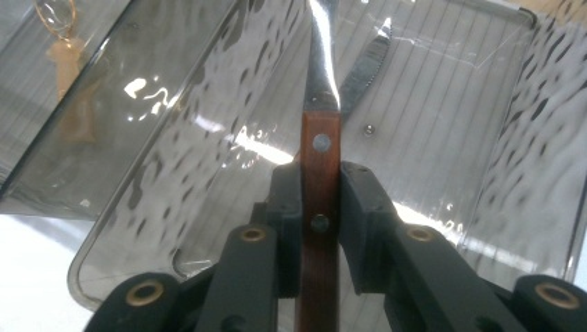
The z-distance from the camera to the spot at x=29, y=174 is 12.0cm.
The spot at x=440, y=100 appears at a camera distance of 19.5cm.
The estimated distance from the spot at x=29, y=174 to the spot at x=440, y=100 is 22.1cm.
The Euclidean distance from the spot at x=144, y=235 to the spot at x=67, y=83 measures 13.3cm.
distance from the spot at x=472, y=140 to the spot at x=244, y=292 is roughly 18.7cm
Along the camera's viewing axis, the spot at x=144, y=235 is 13.7cm out.
The camera is separated from the spot at x=244, y=292 by 5.1cm.
